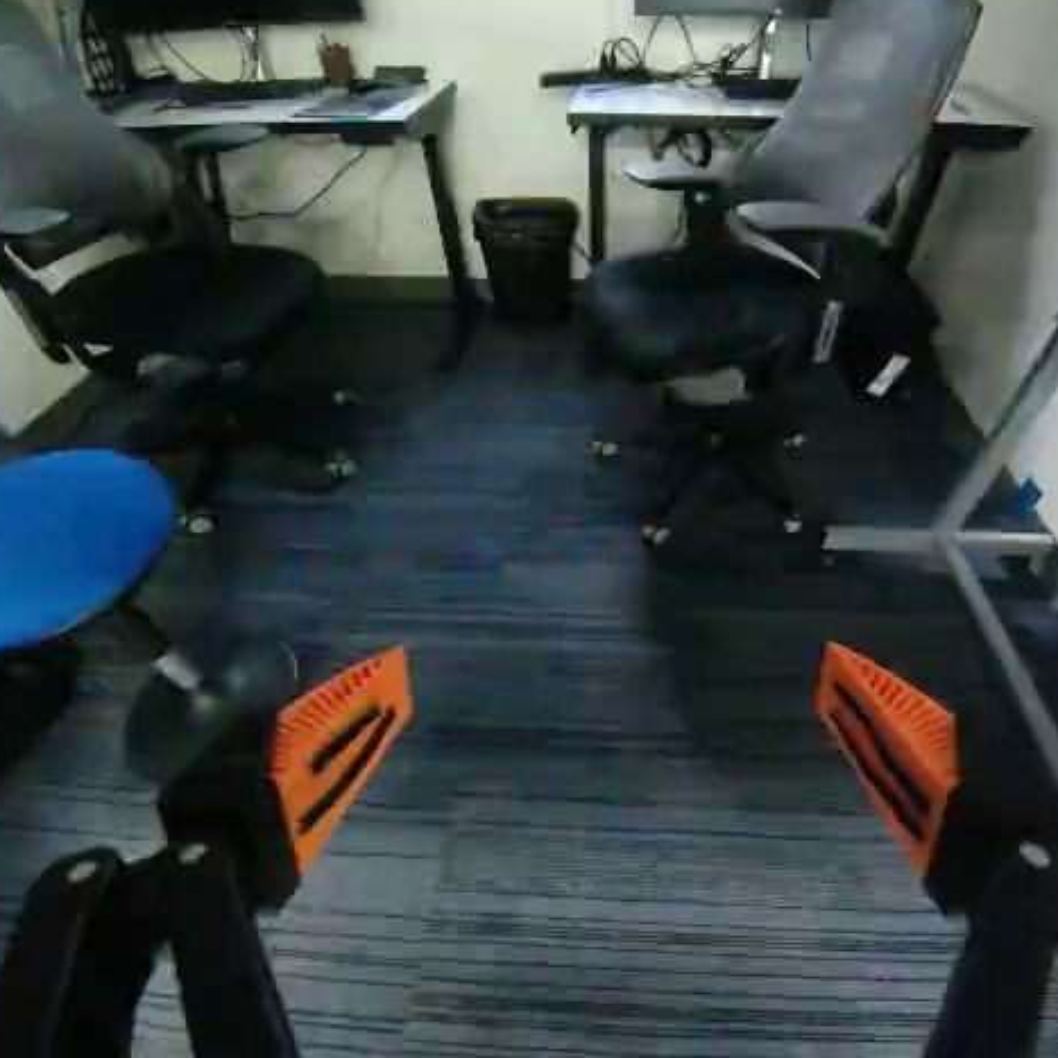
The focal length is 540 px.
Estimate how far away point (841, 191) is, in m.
0.989
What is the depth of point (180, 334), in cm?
111.1
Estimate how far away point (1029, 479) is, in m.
1.377
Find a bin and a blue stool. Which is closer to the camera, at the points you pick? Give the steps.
Bin: pixel (529, 259), depth ≈ 195.7 cm
Blue stool: pixel (32, 551), depth ≈ 65.8 cm
Depths: 65.8 < 195.7
Answer: blue stool
